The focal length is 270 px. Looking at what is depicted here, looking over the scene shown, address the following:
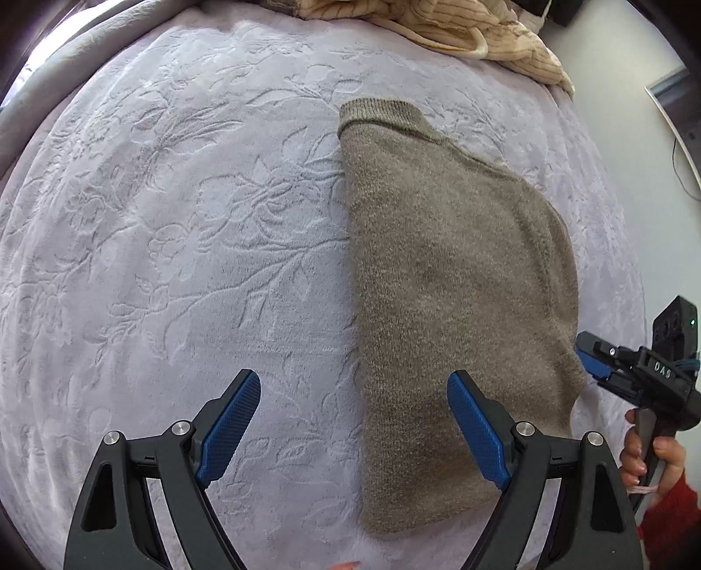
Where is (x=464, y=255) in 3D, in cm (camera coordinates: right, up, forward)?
(6.7, 2.6, 15.1)

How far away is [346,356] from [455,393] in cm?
7.5

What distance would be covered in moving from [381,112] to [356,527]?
0.283 m

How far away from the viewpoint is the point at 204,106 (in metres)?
0.159

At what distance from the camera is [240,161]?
16.0cm

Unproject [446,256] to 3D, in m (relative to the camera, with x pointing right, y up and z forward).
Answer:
(0.053, 0.024, 0.145)

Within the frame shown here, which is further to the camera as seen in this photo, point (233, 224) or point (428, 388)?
point (233, 224)

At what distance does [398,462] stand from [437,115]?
0.283 meters

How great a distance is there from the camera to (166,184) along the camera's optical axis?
0.146 m

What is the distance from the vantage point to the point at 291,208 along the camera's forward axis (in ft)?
0.543

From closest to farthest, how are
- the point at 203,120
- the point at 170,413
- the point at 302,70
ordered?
the point at 170,413 < the point at 203,120 < the point at 302,70

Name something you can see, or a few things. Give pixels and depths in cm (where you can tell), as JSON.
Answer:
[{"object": "bed", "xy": [184, 246], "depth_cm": 14.4}, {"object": "red sleeve", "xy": [670, 518]}, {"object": "brown knitted sweater", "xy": [443, 281], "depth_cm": 14.3}]

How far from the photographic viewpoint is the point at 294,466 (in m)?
0.139

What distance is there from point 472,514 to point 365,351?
17.8cm

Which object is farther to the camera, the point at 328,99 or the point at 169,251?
the point at 328,99

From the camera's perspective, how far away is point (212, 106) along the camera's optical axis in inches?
6.33

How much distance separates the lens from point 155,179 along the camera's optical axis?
0.143 m

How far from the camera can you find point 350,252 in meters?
0.172
